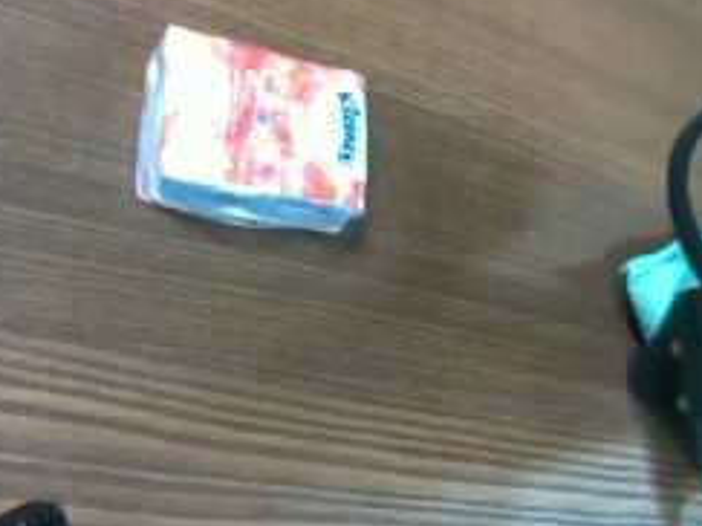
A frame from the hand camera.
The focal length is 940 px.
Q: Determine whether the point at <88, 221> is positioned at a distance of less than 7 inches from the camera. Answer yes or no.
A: No
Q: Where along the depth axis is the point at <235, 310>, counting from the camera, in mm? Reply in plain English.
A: From where the picture was taken, the point at <235, 310> is about 326 millimetres away.
